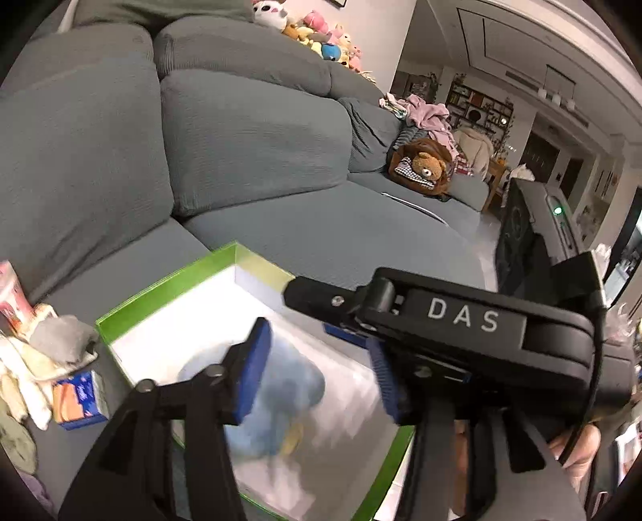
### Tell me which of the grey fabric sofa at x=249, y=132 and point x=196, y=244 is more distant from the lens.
grey fabric sofa at x=249, y=132

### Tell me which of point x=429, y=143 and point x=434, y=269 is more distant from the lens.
point x=429, y=143

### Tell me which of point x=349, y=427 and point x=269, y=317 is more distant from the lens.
point x=269, y=317

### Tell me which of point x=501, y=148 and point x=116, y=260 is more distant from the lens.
point x=501, y=148

